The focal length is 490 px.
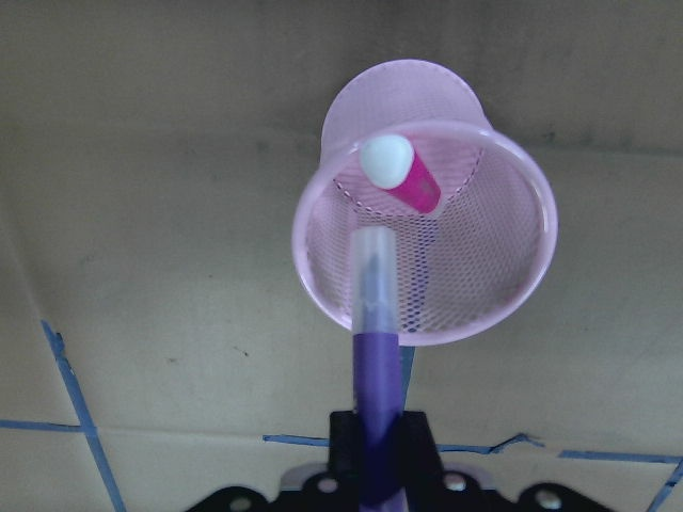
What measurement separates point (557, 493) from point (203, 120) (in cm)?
21.6

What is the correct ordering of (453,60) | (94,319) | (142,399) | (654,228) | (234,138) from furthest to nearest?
(142,399) > (94,319) > (654,228) > (234,138) > (453,60)

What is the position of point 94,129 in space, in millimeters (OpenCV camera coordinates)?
(-126, -63, 248)

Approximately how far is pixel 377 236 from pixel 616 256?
7.21 inches

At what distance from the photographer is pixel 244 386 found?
1.155 feet

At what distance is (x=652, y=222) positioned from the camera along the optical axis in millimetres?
270

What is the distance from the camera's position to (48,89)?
0.237m

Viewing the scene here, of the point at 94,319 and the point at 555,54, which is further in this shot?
the point at 94,319

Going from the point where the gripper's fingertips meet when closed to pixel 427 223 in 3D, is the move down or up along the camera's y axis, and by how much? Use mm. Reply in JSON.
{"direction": "up", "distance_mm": 75}

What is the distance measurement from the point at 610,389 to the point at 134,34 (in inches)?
14.29

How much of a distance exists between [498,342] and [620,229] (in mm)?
102

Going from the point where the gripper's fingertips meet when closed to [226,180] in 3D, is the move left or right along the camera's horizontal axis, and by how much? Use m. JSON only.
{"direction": "left", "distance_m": 0.075}

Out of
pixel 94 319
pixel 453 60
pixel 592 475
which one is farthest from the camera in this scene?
pixel 592 475

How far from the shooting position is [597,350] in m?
0.324

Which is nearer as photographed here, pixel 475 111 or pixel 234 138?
pixel 475 111

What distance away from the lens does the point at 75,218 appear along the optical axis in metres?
0.277

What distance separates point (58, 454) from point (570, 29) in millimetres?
468

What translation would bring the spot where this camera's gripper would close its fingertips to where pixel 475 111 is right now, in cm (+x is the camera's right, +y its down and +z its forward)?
(4.2, -11.8, 4.4)

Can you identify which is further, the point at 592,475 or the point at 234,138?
the point at 592,475

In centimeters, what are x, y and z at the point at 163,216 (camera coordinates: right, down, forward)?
(-10.1, -2.2, 27.5)

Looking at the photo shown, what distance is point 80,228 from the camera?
0.922 ft

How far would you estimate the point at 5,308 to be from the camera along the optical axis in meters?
0.317

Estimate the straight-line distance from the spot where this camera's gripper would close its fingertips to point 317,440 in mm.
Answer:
241

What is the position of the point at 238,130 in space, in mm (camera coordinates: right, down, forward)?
(-54, -62, 246)

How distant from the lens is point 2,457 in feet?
1.343

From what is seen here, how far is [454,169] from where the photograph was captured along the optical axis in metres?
0.249

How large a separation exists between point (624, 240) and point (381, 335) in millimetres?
191
